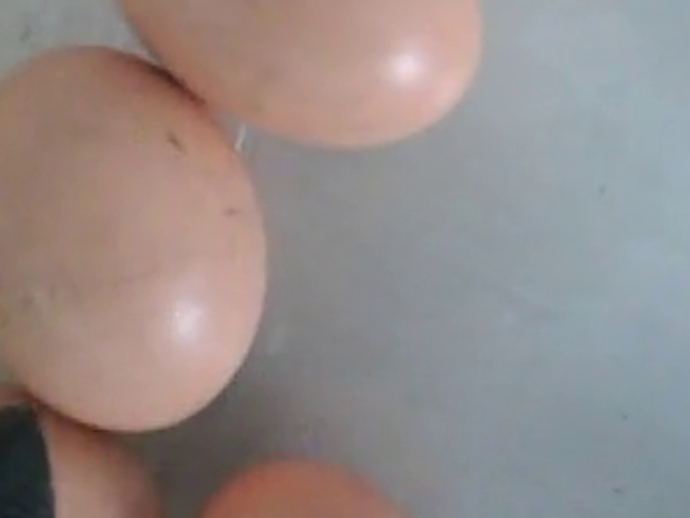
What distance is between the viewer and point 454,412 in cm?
21.1

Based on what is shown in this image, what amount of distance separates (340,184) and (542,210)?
0.120 ft

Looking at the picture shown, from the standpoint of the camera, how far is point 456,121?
0.202 metres

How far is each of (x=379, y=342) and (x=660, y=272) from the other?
5.3 cm

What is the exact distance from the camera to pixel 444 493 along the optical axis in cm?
21.3

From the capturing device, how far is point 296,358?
0.210m

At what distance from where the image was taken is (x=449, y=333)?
8.20 inches

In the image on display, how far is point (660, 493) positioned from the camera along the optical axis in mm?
212

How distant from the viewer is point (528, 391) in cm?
21.0

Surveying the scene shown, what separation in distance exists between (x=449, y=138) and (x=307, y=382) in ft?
0.167

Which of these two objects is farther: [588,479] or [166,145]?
[588,479]

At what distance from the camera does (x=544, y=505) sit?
0.699 feet

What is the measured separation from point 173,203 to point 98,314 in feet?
0.059

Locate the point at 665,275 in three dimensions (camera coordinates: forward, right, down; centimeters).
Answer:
(20.5, 5.8, 0.3)

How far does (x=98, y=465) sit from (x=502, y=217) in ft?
0.261

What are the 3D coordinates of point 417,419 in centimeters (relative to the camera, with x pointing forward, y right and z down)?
(21.1, 1.3, 2.9)

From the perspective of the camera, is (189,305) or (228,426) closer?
(189,305)

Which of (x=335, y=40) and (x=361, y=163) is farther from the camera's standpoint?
(x=361, y=163)

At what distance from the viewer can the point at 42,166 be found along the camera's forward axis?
158 mm

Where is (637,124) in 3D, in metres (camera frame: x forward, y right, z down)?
(0.201, 0.052, -0.024)

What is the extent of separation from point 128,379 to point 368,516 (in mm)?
40
